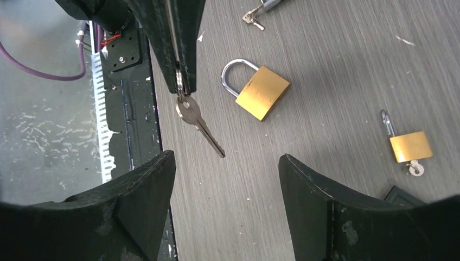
Prompt: Picture this frame reflected across its horizontal center line. On which side of the padlock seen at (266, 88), left or right, does the small key seen at (187, 108) land?
Response: Left.

Prompt: Which side of the small key seen at (187, 108) would I tap, left or right as seen in the image, to move it farther from the padlock?
Response: Right.

Prompt: Would the steel shackle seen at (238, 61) take up less of the picture if it were relocated to the small key seen at (187, 108)'s position?
Response: No.

